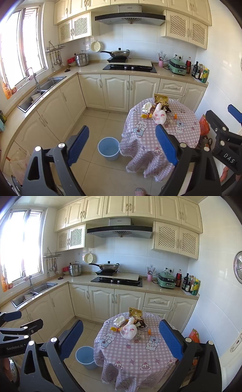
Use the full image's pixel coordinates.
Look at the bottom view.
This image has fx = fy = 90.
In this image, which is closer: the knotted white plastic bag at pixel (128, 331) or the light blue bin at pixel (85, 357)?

The knotted white plastic bag.

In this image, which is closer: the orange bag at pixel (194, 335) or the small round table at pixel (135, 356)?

The small round table.

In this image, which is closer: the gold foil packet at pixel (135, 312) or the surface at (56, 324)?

The gold foil packet at pixel (135, 312).

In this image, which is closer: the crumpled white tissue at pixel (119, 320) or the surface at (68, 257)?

The crumpled white tissue at pixel (119, 320).

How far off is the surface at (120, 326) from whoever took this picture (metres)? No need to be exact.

0.65 m.

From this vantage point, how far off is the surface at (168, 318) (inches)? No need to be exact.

48 in.

